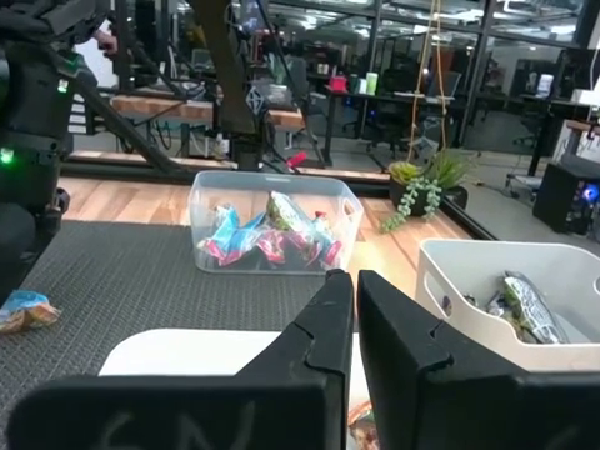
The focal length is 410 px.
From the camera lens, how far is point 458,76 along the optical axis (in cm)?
399.2

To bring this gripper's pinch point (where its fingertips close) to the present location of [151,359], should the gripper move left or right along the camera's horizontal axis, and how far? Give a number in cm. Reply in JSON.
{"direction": "left", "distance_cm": 9.8}

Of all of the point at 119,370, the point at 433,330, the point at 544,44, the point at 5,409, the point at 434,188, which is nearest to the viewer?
the point at 433,330

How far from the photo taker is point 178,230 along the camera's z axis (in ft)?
1.85

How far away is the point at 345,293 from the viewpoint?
88 mm

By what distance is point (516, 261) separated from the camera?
426mm

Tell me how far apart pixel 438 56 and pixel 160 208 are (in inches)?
155.40

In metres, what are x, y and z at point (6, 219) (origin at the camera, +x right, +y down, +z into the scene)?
(-0.190, -0.004, 0.273)

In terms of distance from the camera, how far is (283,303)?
421 mm

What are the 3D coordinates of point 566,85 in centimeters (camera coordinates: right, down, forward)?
(227.9, -119.0, 331.1)

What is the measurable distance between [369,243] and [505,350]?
1.024 ft

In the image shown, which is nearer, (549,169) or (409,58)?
(549,169)

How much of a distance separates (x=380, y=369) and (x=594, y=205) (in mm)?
3478

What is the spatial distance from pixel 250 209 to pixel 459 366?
52.8 centimetres

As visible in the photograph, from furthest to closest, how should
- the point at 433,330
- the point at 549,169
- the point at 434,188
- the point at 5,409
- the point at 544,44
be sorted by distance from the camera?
1. the point at 544,44
2. the point at 549,169
3. the point at 434,188
4. the point at 5,409
5. the point at 433,330

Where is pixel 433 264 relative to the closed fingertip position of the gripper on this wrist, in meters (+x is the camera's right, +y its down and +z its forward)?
(0.101, 0.016, 0.246)

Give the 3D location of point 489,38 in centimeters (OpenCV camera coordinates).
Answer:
(186.6, -184.1, 387.2)

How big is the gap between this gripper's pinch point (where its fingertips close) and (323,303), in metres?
0.03

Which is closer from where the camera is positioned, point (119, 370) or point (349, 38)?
point (119, 370)

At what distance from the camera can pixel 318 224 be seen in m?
0.52

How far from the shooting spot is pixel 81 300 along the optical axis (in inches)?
15.56

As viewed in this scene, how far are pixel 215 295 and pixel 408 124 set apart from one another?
12.844 ft

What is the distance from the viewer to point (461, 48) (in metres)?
3.91

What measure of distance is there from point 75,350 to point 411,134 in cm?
394.2

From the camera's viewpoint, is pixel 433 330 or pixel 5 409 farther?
pixel 5 409

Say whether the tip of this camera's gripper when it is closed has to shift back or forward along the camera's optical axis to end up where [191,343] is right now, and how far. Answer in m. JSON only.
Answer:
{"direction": "forward", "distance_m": 0.129}

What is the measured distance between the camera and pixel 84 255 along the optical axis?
47.4 centimetres
